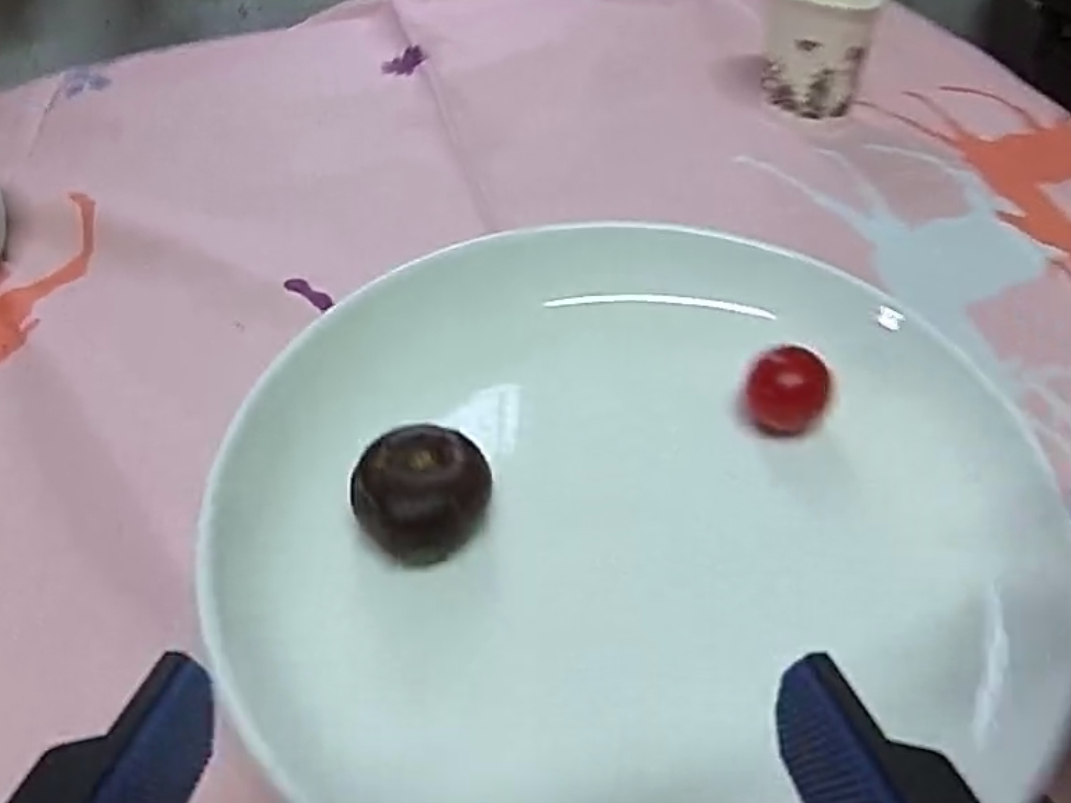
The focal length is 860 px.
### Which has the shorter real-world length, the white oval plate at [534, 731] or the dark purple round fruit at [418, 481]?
dark purple round fruit

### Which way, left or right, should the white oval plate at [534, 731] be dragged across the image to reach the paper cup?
right

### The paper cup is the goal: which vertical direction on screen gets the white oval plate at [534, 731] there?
up

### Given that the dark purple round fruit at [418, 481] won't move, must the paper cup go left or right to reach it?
left

